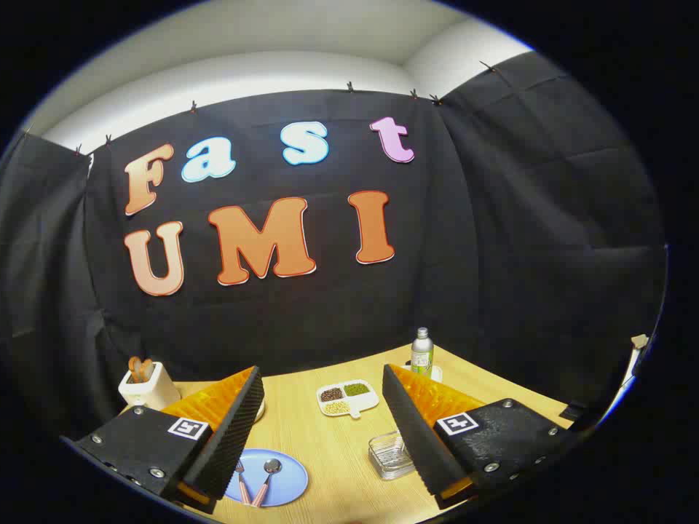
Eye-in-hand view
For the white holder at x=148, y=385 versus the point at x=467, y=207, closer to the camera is the white holder at x=148, y=385.
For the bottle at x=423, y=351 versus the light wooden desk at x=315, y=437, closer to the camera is the light wooden desk.
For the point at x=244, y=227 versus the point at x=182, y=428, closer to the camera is the point at x=182, y=428.
